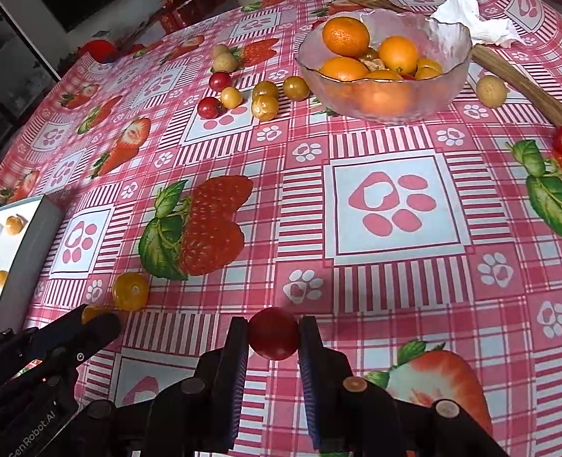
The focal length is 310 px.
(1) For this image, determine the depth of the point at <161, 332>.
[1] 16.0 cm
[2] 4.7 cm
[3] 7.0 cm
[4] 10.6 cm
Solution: [1] 16.0 cm
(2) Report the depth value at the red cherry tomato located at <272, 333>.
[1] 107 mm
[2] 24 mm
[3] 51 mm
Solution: [1] 107 mm
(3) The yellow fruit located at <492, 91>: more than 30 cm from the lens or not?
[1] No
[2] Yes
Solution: [1] No
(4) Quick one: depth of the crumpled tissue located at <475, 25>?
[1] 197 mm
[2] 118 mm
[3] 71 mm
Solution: [1] 197 mm
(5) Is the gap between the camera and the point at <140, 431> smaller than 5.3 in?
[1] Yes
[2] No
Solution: [1] Yes
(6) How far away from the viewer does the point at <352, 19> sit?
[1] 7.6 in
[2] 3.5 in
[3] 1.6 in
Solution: [1] 7.6 in
